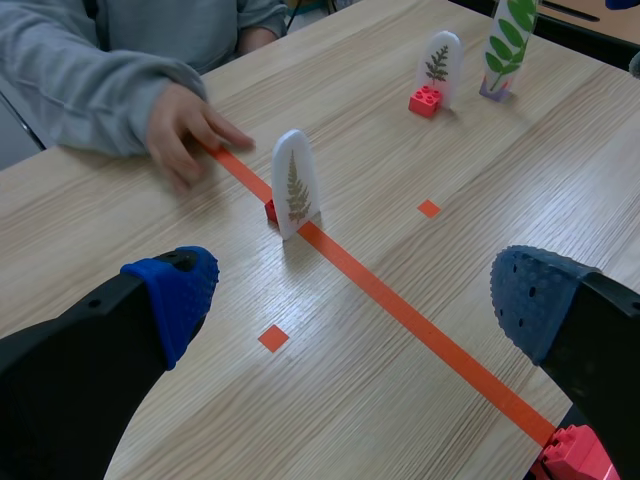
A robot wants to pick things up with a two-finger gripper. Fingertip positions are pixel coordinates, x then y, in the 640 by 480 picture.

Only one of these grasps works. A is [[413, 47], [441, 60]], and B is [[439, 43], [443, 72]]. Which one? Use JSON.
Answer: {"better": "B", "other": "finger_hits_object"}

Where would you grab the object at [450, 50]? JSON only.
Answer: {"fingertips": [[418, 52], [466, 64]]}

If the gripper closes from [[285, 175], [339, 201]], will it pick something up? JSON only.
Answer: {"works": false, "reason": "finger_hits_object"}

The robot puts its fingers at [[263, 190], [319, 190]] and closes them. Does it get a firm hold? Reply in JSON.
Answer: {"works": false, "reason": "misses"}

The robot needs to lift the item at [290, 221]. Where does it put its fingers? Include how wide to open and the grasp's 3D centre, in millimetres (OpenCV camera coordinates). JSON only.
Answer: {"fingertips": [[262, 166], [318, 162]], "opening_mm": 50, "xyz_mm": [-29, -73, 346]}

